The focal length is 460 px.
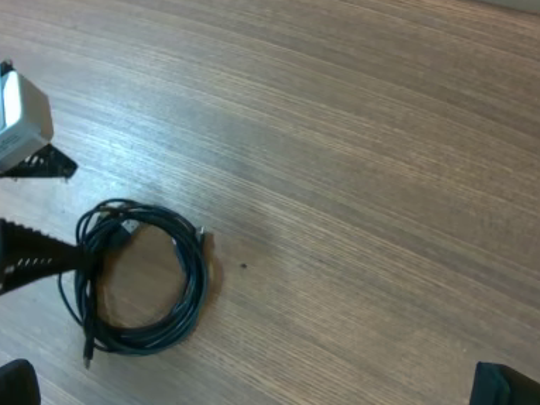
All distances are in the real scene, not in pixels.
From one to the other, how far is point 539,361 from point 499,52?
0.837 ft

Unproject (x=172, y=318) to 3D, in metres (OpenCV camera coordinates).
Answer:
(-0.079, 0.094, 0.369)

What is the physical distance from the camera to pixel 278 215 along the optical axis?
39.4cm

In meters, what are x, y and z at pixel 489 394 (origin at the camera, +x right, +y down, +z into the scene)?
(0.044, 0.038, 0.090)

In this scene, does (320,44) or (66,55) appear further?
(66,55)

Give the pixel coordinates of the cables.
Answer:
[189, 288]

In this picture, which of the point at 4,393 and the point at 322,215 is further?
the point at 322,215

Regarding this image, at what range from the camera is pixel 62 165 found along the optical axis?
361 mm

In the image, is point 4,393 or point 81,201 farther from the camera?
point 81,201

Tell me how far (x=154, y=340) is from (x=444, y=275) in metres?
0.238

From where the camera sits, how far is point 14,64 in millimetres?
501

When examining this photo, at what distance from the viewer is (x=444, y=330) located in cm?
34.3

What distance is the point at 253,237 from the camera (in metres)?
0.392

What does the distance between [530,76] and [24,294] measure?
48.7 cm

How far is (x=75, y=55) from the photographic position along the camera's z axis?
48.8cm

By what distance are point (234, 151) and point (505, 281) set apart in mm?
247

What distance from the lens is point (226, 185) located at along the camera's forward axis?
411 millimetres

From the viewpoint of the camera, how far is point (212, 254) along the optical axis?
0.394 metres
